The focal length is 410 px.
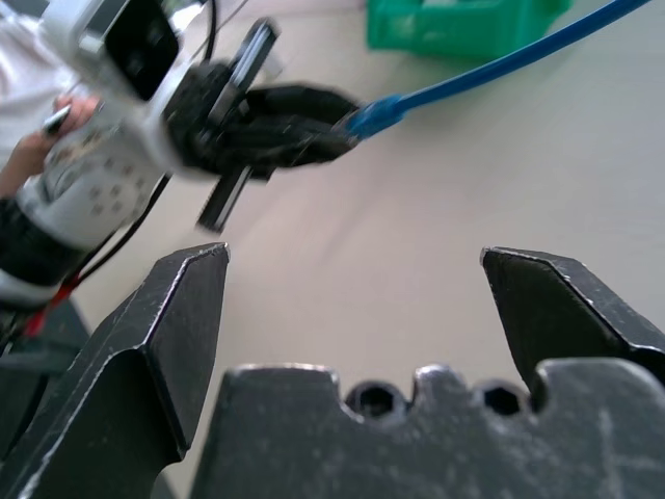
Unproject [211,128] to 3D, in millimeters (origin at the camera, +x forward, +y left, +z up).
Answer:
(197, 56, 59)

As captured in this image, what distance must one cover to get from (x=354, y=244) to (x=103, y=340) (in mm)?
195

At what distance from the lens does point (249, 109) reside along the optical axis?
8.26 inches

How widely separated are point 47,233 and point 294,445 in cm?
25.7

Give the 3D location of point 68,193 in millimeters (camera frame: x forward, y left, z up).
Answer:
(230, 147, 32)

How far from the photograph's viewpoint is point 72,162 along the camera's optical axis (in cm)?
22.6

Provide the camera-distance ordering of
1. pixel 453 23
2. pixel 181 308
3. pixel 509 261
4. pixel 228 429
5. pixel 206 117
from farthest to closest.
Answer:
pixel 453 23 → pixel 206 117 → pixel 509 261 → pixel 181 308 → pixel 228 429

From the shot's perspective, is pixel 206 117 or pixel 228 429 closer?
pixel 228 429

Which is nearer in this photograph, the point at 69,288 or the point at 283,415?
the point at 283,415

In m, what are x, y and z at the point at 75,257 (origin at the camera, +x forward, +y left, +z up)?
(0.258, 0.160, -0.004)

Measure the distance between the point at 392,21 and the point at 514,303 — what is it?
28.0cm

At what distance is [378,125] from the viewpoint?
0.568 feet

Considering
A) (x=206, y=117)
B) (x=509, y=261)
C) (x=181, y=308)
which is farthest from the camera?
(x=206, y=117)

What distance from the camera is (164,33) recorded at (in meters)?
0.181

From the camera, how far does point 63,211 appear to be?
9.23 inches

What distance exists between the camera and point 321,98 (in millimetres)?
197

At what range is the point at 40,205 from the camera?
23.6 cm

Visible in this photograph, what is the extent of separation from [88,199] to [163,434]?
0.689 ft

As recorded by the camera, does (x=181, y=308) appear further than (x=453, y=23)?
No

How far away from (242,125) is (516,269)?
15.4cm

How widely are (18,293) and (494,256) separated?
28.4 cm

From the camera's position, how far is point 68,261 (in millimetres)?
257

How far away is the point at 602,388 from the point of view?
1.93 inches
